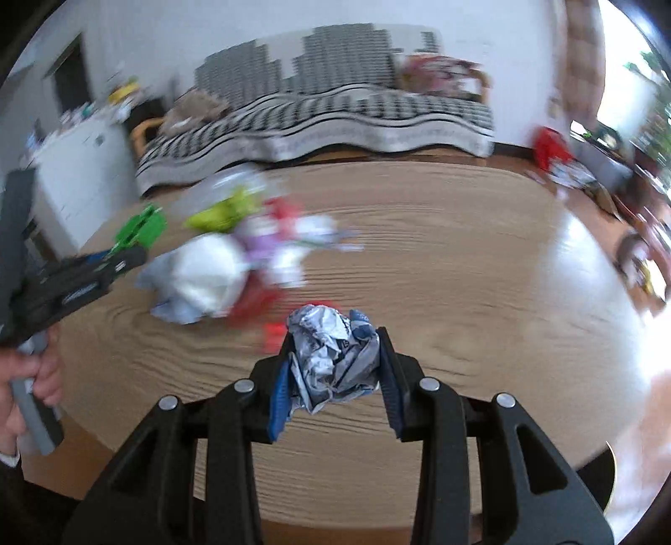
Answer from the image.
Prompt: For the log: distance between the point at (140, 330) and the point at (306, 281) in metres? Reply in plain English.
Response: It comes to 0.226m.

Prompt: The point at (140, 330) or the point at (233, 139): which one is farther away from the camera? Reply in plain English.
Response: The more distant is the point at (233, 139).

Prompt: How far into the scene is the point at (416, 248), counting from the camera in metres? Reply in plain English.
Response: It's roughly 0.295m from the lens.

